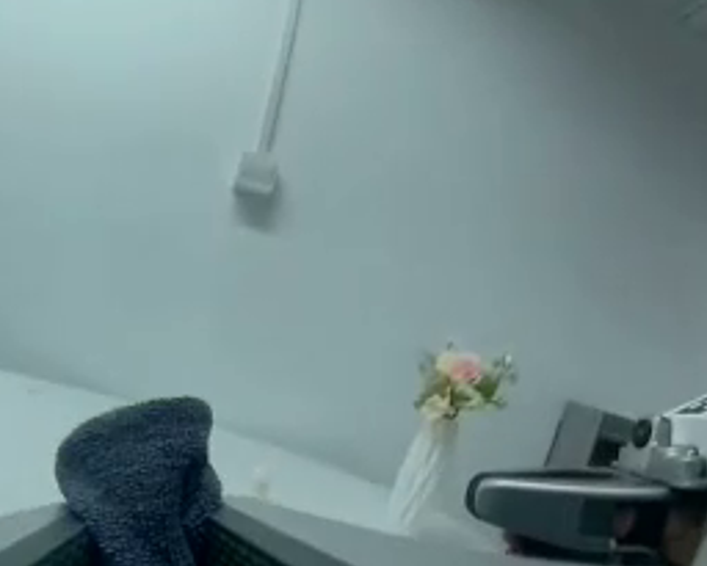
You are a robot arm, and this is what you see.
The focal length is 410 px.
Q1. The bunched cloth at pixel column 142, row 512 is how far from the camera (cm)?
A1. Its depth is about 7.3 cm.

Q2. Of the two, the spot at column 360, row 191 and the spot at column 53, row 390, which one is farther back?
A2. The spot at column 360, row 191 is further away.

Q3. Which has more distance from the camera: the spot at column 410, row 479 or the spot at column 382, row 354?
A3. The farther one is the spot at column 382, row 354.

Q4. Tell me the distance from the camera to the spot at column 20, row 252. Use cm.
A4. 73.7 cm, roughly.

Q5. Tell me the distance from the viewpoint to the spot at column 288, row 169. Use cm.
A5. Looks like 98.1 cm.

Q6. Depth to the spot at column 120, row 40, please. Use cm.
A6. Roughly 83.7 cm.

